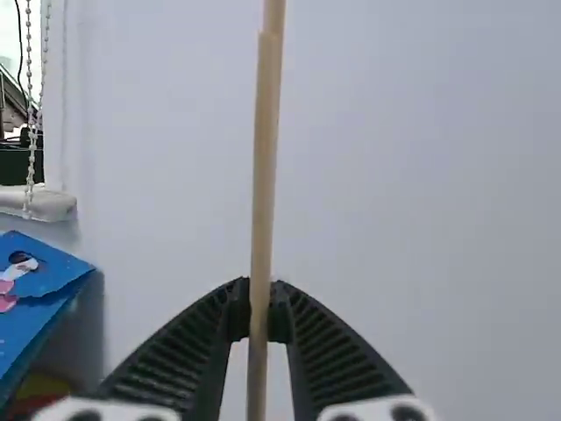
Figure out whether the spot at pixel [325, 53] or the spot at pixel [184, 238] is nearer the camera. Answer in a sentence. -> Pretty sure it's the spot at pixel [325, 53].
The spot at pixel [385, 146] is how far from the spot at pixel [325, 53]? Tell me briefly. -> approx 9.3cm
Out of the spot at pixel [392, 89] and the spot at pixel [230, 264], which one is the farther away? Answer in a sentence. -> The spot at pixel [230, 264] is the more distant one.
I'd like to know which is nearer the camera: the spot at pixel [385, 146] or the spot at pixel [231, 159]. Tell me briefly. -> Going with the spot at pixel [385, 146].
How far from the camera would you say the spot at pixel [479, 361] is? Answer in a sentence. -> The camera is 31.3cm from the spot at pixel [479, 361].
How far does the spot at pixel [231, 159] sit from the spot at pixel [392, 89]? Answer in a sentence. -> My estimate is 16.1cm.
